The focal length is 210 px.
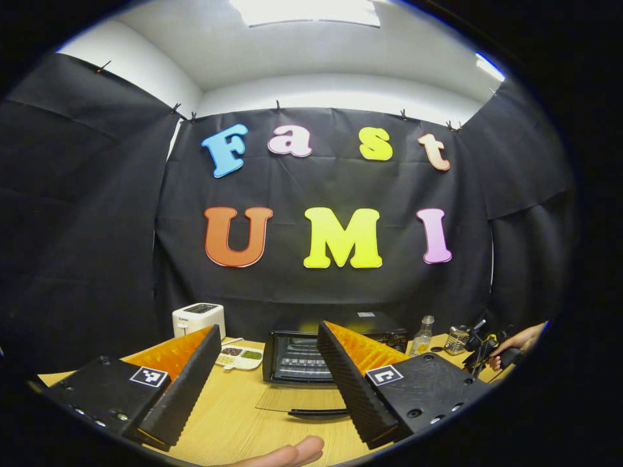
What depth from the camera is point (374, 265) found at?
80.3 cm

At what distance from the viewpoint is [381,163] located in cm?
93.6

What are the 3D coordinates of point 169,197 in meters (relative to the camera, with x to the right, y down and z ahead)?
(-0.646, -0.198, 0.779)

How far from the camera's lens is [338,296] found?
0.762 m

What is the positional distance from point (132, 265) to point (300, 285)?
0.700 m

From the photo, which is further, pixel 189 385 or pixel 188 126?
pixel 188 126

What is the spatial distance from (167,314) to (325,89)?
2080 millimetres

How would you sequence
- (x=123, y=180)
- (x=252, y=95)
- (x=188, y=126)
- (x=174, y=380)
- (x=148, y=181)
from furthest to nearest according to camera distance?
(x=252, y=95), (x=188, y=126), (x=148, y=181), (x=123, y=180), (x=174, y=380)

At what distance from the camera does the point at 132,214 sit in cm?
61.1

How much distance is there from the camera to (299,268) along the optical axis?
79.3 centimetres

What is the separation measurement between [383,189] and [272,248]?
1.917 feet

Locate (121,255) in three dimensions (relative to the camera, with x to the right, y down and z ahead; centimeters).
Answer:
(-72.9, 9.5, 54.8)

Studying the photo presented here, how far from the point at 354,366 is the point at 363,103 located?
1.499 m

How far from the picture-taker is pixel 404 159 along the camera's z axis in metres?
0.941

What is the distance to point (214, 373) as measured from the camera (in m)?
0.376

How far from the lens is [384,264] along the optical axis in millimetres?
798

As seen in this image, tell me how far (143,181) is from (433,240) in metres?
1.318

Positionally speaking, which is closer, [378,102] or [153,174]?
[153,174]

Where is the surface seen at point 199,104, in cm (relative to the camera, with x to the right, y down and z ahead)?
(-98.8, -144.9, 142.0)

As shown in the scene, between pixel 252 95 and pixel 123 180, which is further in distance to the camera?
pixel 252 95

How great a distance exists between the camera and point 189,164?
33.72 inches

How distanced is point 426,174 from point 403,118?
46.1cm

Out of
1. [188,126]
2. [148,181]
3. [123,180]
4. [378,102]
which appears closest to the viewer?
[123,180]
